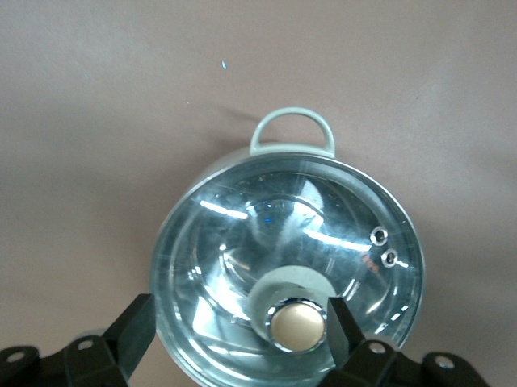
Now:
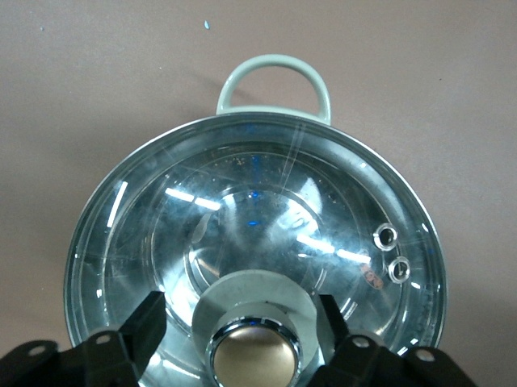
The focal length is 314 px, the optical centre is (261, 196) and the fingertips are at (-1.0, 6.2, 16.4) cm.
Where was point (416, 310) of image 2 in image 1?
[404, 286]
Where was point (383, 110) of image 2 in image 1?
[372, 126]
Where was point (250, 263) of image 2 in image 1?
[273, 258]
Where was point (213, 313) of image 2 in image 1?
[262, 297]
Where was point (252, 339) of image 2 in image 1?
[294, 312]
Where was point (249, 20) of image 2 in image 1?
[259, 59]
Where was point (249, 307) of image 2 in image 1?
[288, 291]
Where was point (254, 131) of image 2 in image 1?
[279, 165]
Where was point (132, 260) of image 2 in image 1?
[183, 266]
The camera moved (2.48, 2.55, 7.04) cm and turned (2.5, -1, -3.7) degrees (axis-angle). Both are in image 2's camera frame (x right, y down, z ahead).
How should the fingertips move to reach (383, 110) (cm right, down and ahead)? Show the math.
In image 1: (372, 126)
Lens distortion: small
With the camera's turn undone = (372, 126) rotated by (-2.5, 1, 3.7) degrees = (381, 147)
Disparity in y = 147 - 110 = 37 px
Pixels from centre = 147 - 196 = -49 px
Depth = (focal length * move down - pixels from centre * move ahead) / disparity = (314 * 2.55 - (-49) * 7.04) / 37 = (800.7 - (-344.96)) / 37 = 1145.66 / 37 = 31.0 cm
Right of the camera = (x - centre x) * depth / focal length = (383 - 261) * 31.0 / 314 = 12.0 cm
Down from the camera = (y - centre y) * depth / focal length = (110 - 196) * 31.0 / 314 = -8.5 cm
Offset = (right, down, depth) - fingertips = (12.0, -8.5, 31.0) - (-1.0, 6.2, 16.4) = (13.0, -14.7, 14.6) cm
Between the fingers? no
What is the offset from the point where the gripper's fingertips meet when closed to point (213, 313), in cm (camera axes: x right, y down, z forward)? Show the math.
In image 1: (262, 297)
Lens distortion: small
With the camera's turn undone = (262, 297) rotated by (-2.5, 1, 3.7) degrees = (260, 312)
Disparity in x = 260 - 213 = 47 px
Pixels from centre = 260 - 261 = -1 px
Depth = (focal length * move right - pixels from centre * move ahead) / disparity = (314 * 2.48 - (-1) * 7.04) / 47 = (778.72 - (-7.04)) / 47 = 785.76 / 47 = 16.7 cm
Right of the camera = (x - centre x) * depth / focal length = (213 - 261) * 16.7 / 314 = -2.6 cm
Down from the camera = (y - centre y) * depth / focal length = (313 - 196) * 16.7 / 314 = 6.2 cm
Offset = (right, down, depth) - fingertips = (-2.6, 6.2, 16.7) - (-1.0, 6.2, 16.4) = (-1.6, 0.0, 0.3) cm
Between the fingers? yes
